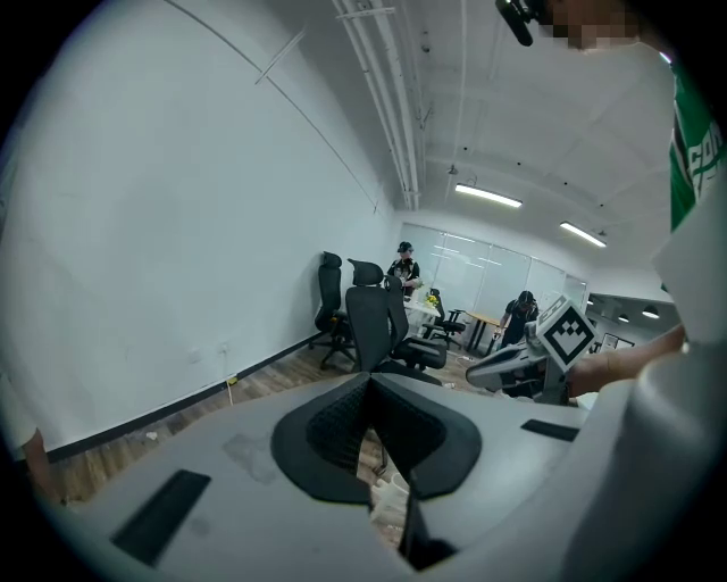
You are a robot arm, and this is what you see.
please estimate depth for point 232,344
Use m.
1.00 meters.
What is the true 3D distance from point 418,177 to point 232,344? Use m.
Roughly 4.05 meters in a straight line.
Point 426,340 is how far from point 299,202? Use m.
I'd say 1.53 meters.
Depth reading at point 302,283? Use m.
Somewhere near 1.60 meters.
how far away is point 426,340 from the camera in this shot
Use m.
It's roughly 1.34 meters from the lens.
